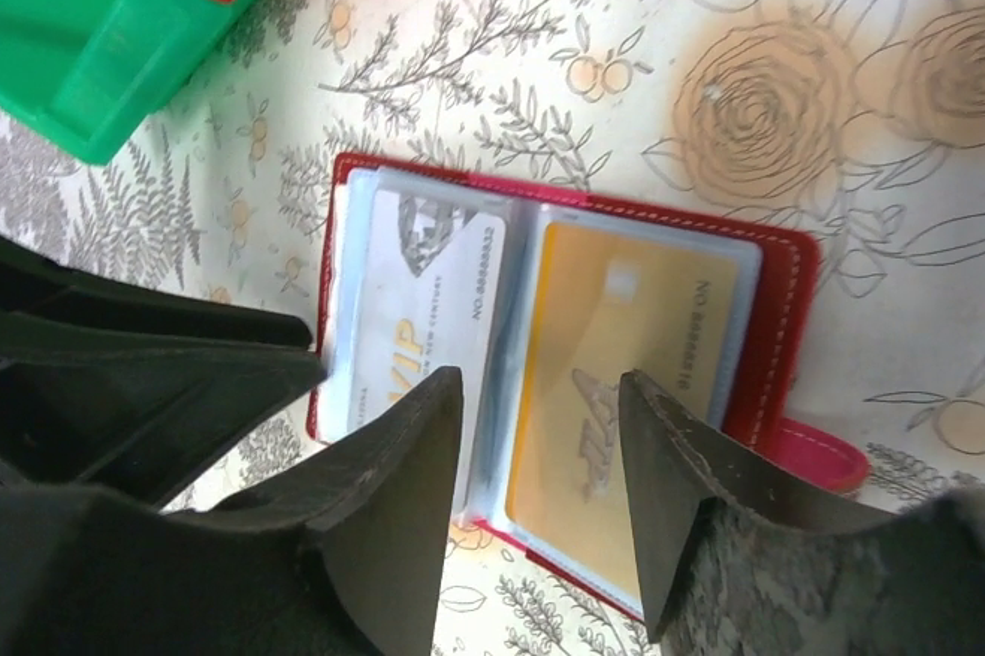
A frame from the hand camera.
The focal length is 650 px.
Question: What's the range from the camera to the pale VIP card at x=432, y=259? Use a full sentence.
Answer: The camera is separated from the pale VIP card at x=432, y=259 by 18.7 centimeters.

Question: What's the range from the camera to the card holder at x=627, y=286? Use a full sentence.
Answer: The camera is separated from the card holder at x=627, y=286 by 15.5 centimeters.

Question: How much left-right adjustment before the fingers are lined up with the pale VIP card at x=432, y=259? Use a full sentence.
Answer: The left-right offset of the pale VIP card at x=432, y=259 with respect to the end effector is 3.1 centimeters to the left.

Question: Which way should I jog the tool to line it up with the card holder at x=627, y=286, left or right? Use a full sentence.
Answer: With respect to the fingers, the card holder at x=627, y=286 is located on the right.

